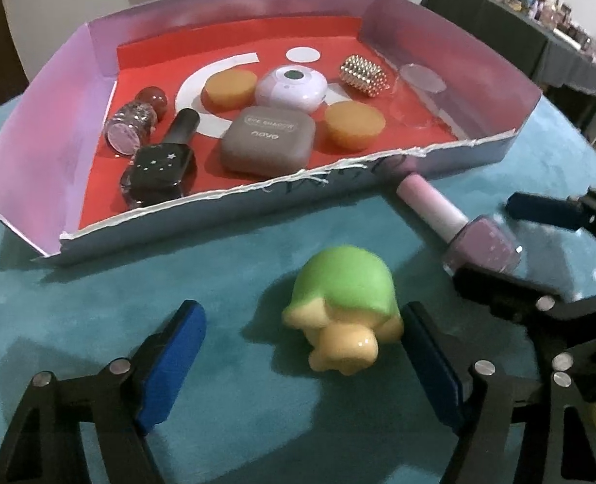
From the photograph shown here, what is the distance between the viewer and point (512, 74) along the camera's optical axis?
148 millimetres

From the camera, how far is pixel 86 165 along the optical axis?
0.159m

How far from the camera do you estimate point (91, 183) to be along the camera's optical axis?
0.498 feet

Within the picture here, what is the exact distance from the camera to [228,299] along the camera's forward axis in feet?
0.416

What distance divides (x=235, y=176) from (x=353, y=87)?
0.433 ft

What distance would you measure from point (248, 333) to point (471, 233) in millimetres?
115

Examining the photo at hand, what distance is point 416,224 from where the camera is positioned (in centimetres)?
15.3

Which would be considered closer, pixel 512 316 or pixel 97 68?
pixel 512 316

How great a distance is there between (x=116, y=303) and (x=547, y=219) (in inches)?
9.69

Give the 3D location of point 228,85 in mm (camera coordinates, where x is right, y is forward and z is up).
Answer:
(-48, 184, 108)

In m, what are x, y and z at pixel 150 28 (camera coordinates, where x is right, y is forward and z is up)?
(-0.140, 0.202, 0.198)

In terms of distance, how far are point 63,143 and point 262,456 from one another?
0.204 meters

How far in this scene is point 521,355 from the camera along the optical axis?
0.380ft

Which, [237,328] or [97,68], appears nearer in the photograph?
[237,328]

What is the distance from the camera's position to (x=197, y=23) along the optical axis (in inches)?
8.55

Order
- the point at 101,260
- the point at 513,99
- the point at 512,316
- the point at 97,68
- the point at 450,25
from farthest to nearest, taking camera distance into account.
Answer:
the point at 97,68
the point at 450,25
the point at 513,99
the point at 101,260
the point at 512,316

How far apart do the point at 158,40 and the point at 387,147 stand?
0.231 meters

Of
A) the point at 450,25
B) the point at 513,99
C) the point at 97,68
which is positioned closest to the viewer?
the point at 513,99

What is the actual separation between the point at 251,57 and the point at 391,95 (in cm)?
13.4

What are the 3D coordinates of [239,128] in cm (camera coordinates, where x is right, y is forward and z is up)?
(-3.2, 15.2, 6.1)

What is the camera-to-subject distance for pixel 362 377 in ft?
0.369

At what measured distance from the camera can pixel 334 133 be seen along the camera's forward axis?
166mm
